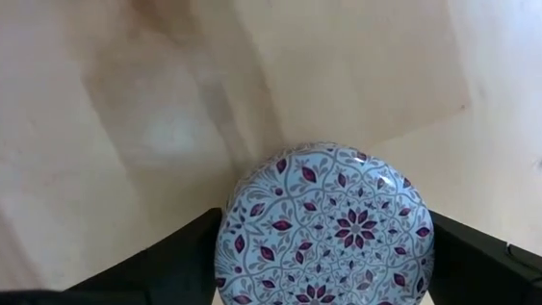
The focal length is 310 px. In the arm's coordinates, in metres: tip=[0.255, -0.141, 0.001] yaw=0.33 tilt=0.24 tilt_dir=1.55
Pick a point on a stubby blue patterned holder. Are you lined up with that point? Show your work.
Stubby blue patterned holder: at (323, 243)
Where the gripper would land: (325, 225)
Offset right in the image ≈ -0.004 m
Offset up in the image ≈ 0.003 m
Image right, in the arm's axes = (cos(yaw), sin(yaw)) = (cos(0.33), sin(0.33)) = (0.946, 0.324)
Image up, in the arm's axes = (-sin(yaw), cos(yaw)) = (-0.324, 0.946)
Move = offset right × image right + offset up × image up = -0.004 × (0.946, 0.324) + 0.003 × (-0.324, 0.946) = (-0.005, 0.002) m
Goal = tip + move = (0.255, -0.141) + (-0.005, 0.002) = (0.250, -0.139) m
Length of the move = √((-0.005)² + 0.002²) = 0.005 m
Lined up (within 0.02 m)? 0.005 < 0.02, so yes
